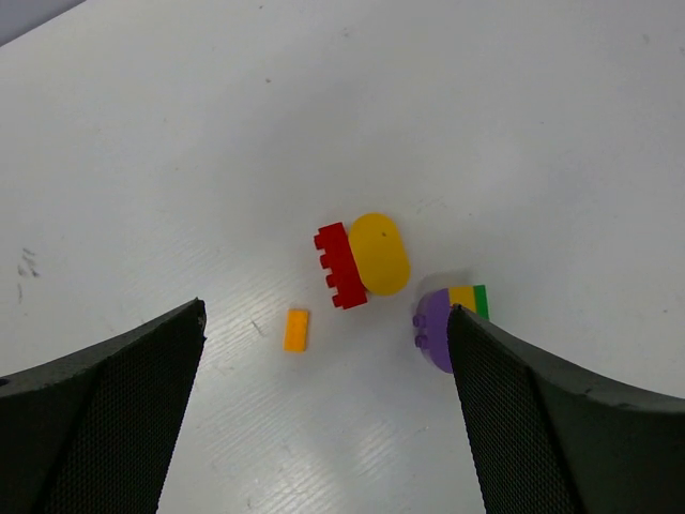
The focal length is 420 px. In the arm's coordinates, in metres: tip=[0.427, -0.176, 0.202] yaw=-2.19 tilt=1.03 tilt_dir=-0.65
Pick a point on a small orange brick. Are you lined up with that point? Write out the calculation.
Small orange brick: pixel (297, 329)
Spot straight below the gripper: (324, 317)
Offset right in the image ≈ -0.022 m
Offset up in the image ≈ -0.009 m
Image right, in the arm's axes = (cos(yaw), sin(yaw)) = (cos(-2.19), sin(-2.19)) = (-0.580, -0.814)
Image up, in the arm's axes = (-sin(yaw), cos(yaw)) = (0.814, -0.580)
Move = offset right * image right + offset up * image up = -0.022 * (-0.580, -0.814) + (-0.009) * (0.814, -0.580) = (0.005, 0.023) m
Target = tip + move = (0.427, -0.176) + (0.005, 0.023) = (0.432, -0.153) m
Distance to move = sqrt(0.005^2 + 0.023^2) = 0.024 m
Lined up (within 0.02 m)? 0.024 >= 0.02, so no
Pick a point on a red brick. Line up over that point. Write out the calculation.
Red brick: pixel (340, 266)
Spot straight below the gripper: (324, 317)
Offset right in the image ≈ 0.011 m
Offset up in the image ≈ 0.038 m
Image right, in the arm's axes = (cos(yaw), sin(yaw)) = (cos(-2.19), sin(-2.19)) = (-0.580, -0.814)
Image up, in the arm's axes = (-sin(yaw), cos(yaw)) = (0.814, -0.580)
Move = offset right * image right + offset up * image up = 0.011 * (-0.580, -0.814) + 0.038 * (0.814, -0.580) = (0.025, -0.031) m
Target = tip + move = (0.427, -0.176) + (0.025, -0.031) = (0.452, -0.207) m
Distance to move = sqrt(0.025^2 + (-0.031)^2) = 0.040 m
Already lined up (within 0.02 m)? 0.040 >= 0.02, so no
